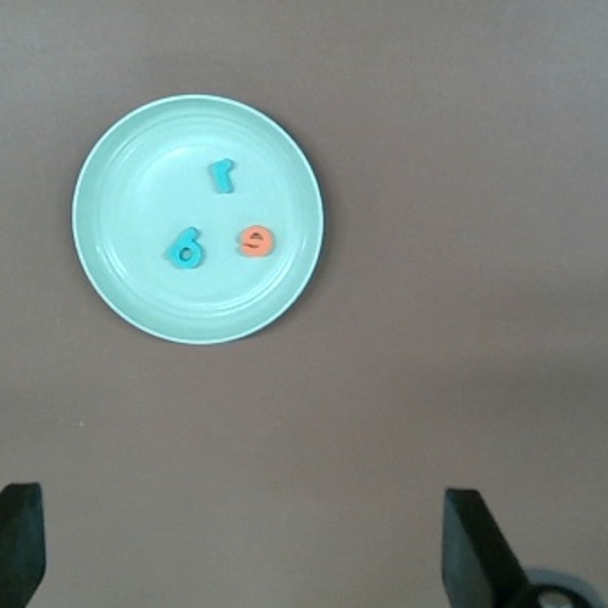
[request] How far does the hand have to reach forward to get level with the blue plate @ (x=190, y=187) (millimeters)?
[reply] To be level with the blue plate @ (x=190, y=187), the gripper must still advance 401 mm.
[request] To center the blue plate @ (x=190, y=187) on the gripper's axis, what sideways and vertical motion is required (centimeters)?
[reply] To center the blue plate @ (x=190, y=187) on the tool axis, the gripper moves 7.0 cm to the left and 7.0 cm up.
